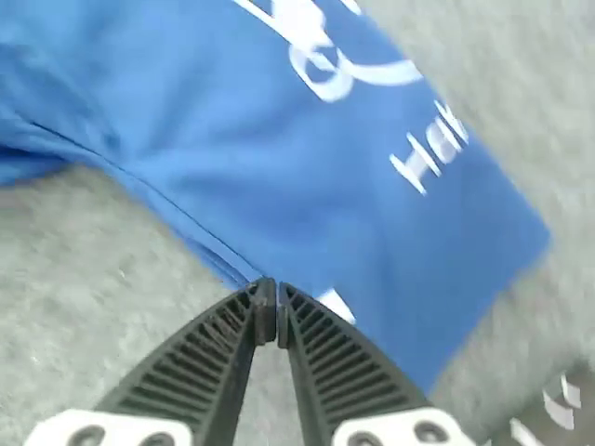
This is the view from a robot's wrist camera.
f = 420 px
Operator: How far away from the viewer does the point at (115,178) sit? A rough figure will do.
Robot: 20 cm
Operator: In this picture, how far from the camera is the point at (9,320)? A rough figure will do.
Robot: 20 cm
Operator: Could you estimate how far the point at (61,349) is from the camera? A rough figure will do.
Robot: 20 cm
